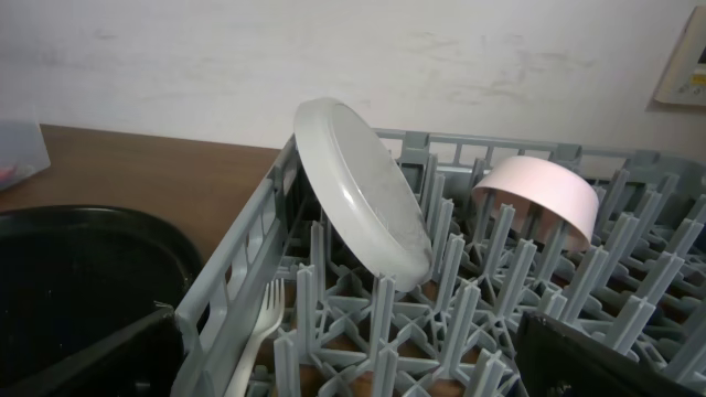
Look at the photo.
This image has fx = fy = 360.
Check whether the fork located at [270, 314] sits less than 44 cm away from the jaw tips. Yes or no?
yes
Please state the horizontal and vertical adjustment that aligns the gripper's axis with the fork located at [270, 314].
left: 6.4 cm and down: 13.1 cm
